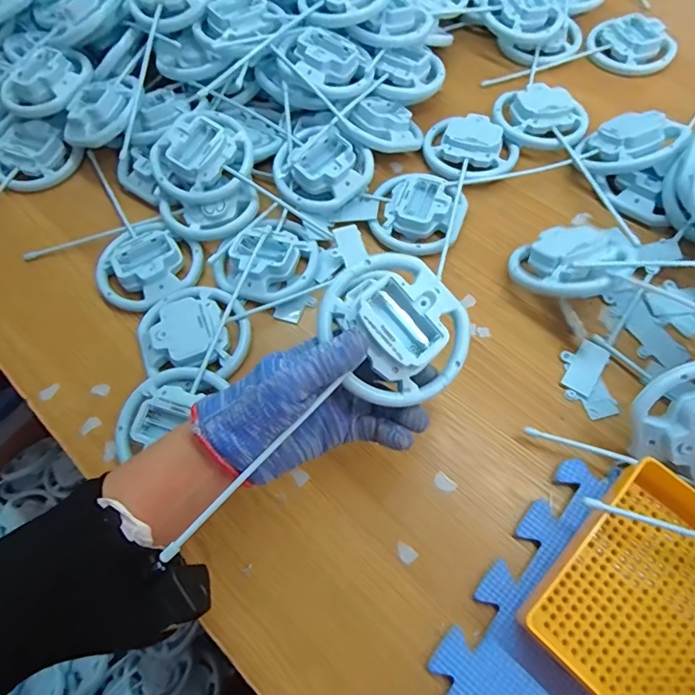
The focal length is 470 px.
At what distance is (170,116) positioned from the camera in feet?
1.68

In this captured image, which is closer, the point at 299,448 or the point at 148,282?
the point at 299,448

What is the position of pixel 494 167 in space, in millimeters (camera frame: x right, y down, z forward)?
(163, -200, 518)

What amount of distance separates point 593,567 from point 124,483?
0.32 m

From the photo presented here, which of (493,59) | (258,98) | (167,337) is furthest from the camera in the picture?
(493,59)

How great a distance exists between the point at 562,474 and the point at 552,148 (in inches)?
14.33

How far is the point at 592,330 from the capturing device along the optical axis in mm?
428

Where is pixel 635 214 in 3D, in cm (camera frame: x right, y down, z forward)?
(30.0, -13.8, 48.7)

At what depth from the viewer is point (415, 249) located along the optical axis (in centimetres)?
47.1

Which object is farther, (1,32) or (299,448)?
(1,32)

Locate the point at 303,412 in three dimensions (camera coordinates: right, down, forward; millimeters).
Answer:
(-27, 41, 294)

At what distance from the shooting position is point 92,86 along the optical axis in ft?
1.80

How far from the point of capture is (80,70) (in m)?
0.57

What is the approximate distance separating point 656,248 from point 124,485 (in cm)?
49.8

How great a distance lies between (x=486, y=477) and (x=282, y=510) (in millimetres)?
166

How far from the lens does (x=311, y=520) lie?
1.212 ft

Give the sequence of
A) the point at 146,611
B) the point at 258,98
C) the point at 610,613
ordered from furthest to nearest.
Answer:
the point at 258,98, the point at 610,613, the point at 146,611

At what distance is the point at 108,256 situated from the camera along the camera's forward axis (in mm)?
469

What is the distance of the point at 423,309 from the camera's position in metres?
0.31

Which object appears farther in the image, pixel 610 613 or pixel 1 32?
pixel 1 32

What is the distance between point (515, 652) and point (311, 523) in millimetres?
167

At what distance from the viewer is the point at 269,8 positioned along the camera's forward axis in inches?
20.98

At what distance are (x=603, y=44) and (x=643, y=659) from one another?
0.69 meters
